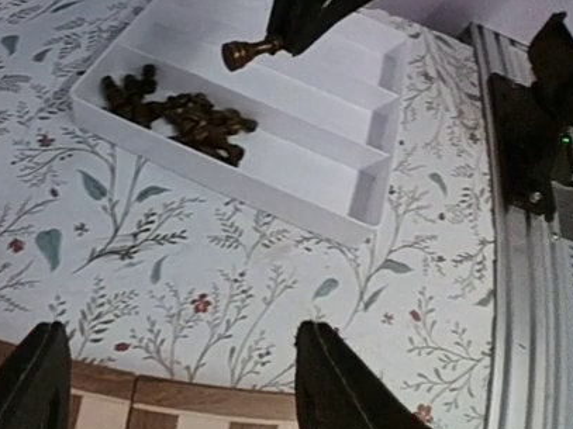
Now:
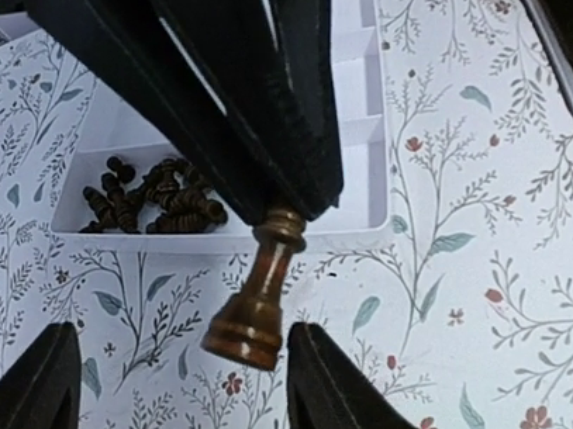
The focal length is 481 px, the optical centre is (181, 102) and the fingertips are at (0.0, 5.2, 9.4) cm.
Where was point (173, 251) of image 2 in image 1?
[176, 169]
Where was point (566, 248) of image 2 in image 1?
[467, 308]
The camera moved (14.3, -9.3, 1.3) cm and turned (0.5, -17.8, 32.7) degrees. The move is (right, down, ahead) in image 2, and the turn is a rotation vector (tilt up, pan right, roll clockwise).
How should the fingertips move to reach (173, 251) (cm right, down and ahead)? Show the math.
In image 1: (176, 169)
Lens distortion: small
Corrected for the turn = (176, 169) rotated by (-0.5, 17.8, -32.7) degrees = (363, 125)
Shift in x = 363 - 173 = 190 px
Pixels from centre = 363 - 181 = 182 px
Depth = (focal length × move right - pixels from centre × move ahead) / shift = (481 × 14.3 - 182 × 1.3) / 190 = (6878.3 - 236.6) / 190 = 6641.7 / 190 = 35.0 cm
Right of the camera ≈ -0.6 cm
Down from the camera ≈ 11.1 cm
From the fingertips = (right, down, depth) - fingertips = (-0.6, 11.1, 35.0) - (0.0, 5.2, 9.4) = (-0.6, 5.9, 25.6) cm
Is that point where the fingertips would close? no
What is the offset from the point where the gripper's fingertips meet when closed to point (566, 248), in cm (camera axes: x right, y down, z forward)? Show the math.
In image 1: (467, 308)
Lens distortion: too large to triangulate
Depth by eye ≈ 20.9 cm
Right of the camera ≈ 22.5 cm
Down from the camera ≈ 8.5 cm
From the fingertips = (right, down, depth) - fingertips = (22.5, 8.5, 20.9) - (0.0, 5.2, 9.4) = (22.5, 3.3, 11.5) cm
Is that point where the fingertips would close? no
